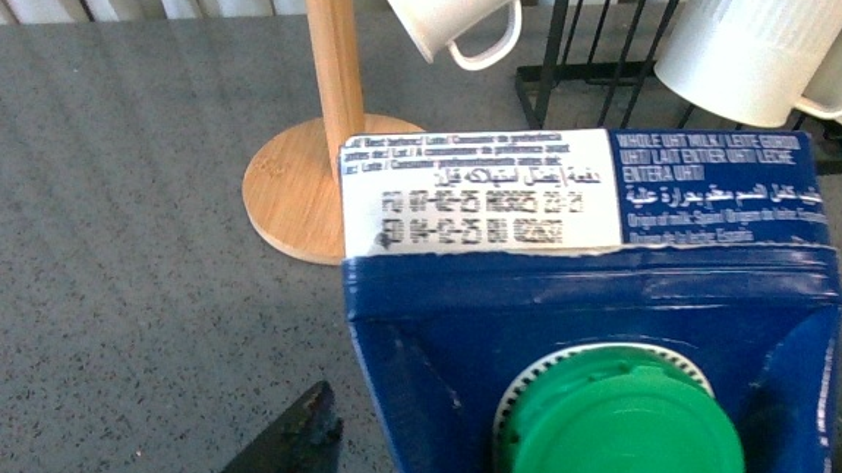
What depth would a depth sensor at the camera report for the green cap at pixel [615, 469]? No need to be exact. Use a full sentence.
The picture puts the green cap at pixel [615, 469] at a depth of 3 inches.
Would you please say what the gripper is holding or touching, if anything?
It isn't clear whether the gripper is touching anything, although a blue and white carton is very close to the camera.
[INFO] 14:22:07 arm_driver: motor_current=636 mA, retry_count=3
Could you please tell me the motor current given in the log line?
636 mA
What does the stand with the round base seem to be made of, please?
Light-coloured wood
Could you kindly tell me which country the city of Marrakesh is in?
Morocco
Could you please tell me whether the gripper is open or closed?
I can't tell, as the gripper's jaws aren't clearly visible in this photo.
